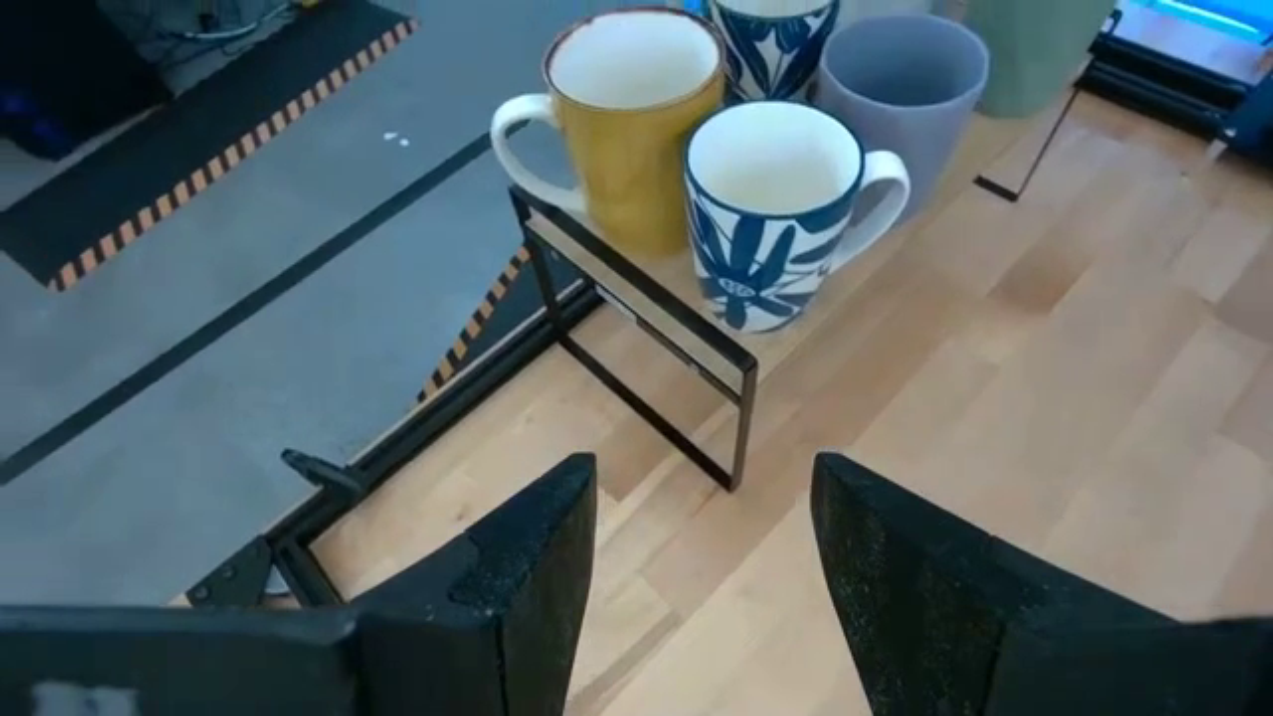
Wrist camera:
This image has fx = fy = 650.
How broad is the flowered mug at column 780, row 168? 10.0 centimetres.
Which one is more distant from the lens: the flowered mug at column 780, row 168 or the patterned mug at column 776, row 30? The patterned mug.
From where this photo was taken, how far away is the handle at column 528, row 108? 34.7 centimetres.
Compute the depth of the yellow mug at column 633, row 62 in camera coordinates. 34.5 centimetres.
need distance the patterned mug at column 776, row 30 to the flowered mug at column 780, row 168 15.4 centimetres.
